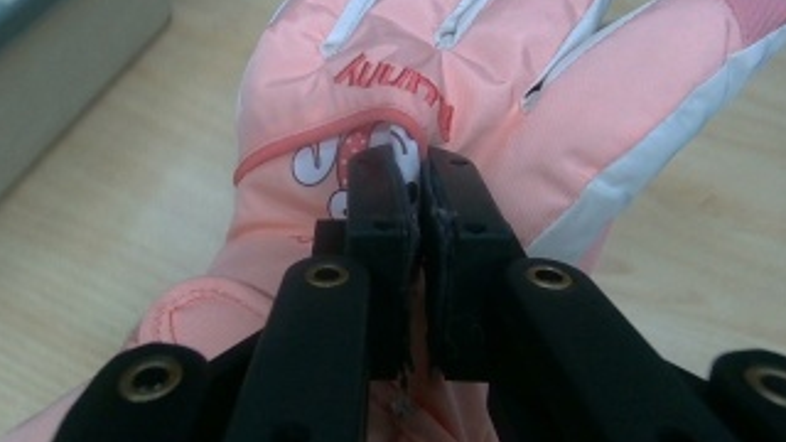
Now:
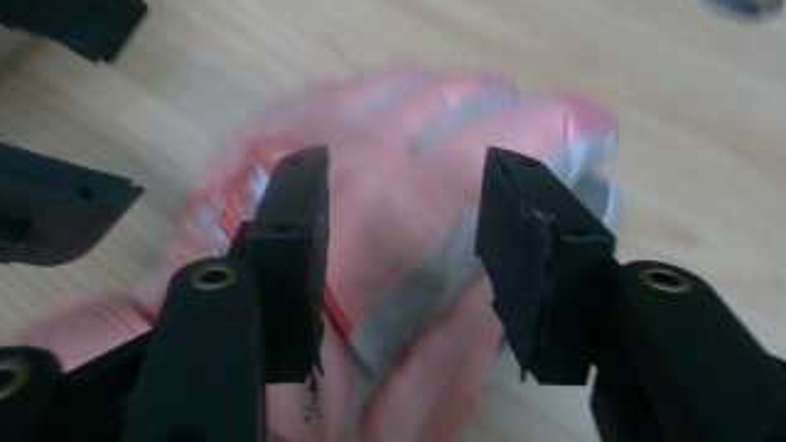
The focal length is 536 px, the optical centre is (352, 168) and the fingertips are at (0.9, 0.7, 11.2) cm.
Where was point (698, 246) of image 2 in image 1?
[632, 274]
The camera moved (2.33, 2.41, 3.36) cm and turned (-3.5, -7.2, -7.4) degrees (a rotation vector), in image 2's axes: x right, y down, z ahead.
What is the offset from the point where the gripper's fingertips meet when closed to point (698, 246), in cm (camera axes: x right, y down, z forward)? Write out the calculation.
Same point in image 1: (632, 274)
Lens distortion: small
Corrected for the turn = (632, 274) rotated by (3.5, 7.2, 7.4) degrees = (704, 289)
Disparity in y = 289 − 246 = 43 px
Pixels from centre = 289 − 168 = 121 px
Depth = (focal length × move down − pixels from centre × move ahead) ÷ disparity = (536 × 2.41 − 121 × 3.36) ÷ 43 = (1291.76 − 406.56) ÷ 43 = 885.2 ÷ 43 = 20.6 cm
Right of the camera ≈ 13.5 cm
Down from the camera ≈ 3.0 cm
Offset = (right, down, depth) − fingertips = (13.5, 3.0, 20.6) − (0.9, 0.7, 11.2) = (12.6, 2.3, 9.4) cm
Would the fingertips close on that exact spot? no
